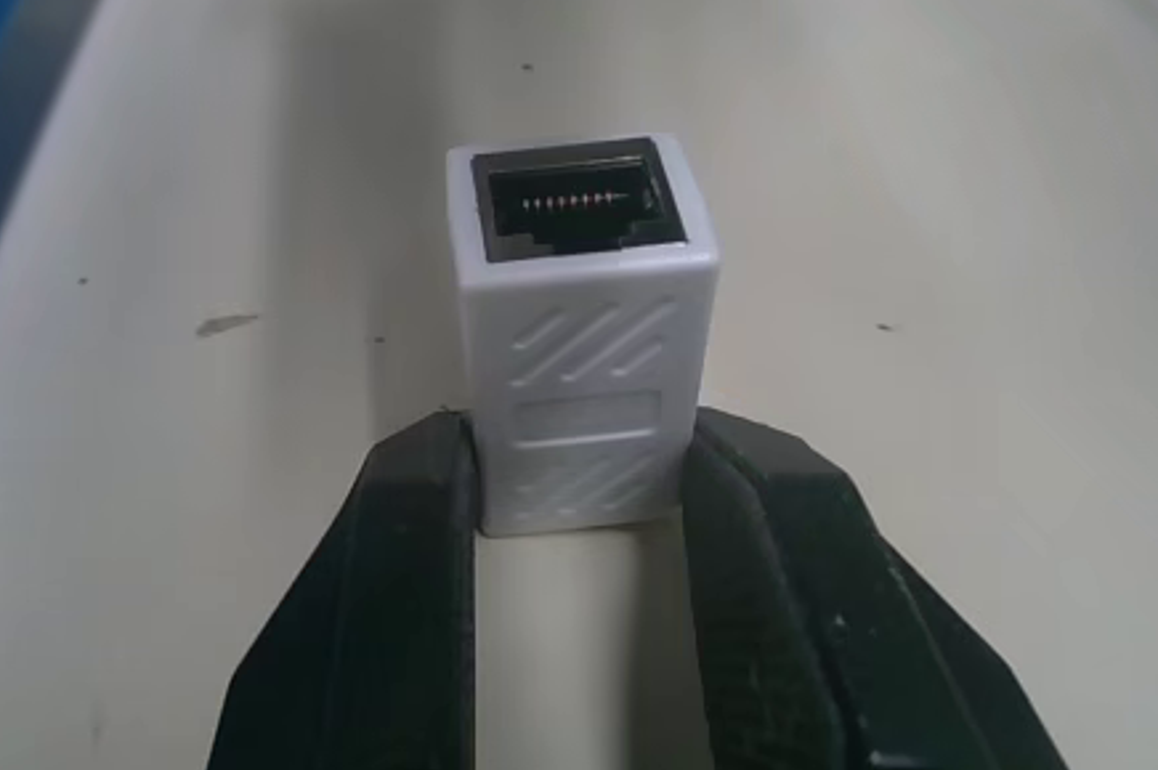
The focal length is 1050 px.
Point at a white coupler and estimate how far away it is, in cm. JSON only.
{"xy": [588, 346], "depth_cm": 8.6}
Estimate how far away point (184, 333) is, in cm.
12.2
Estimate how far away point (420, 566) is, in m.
0.073
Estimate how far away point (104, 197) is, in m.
0.137
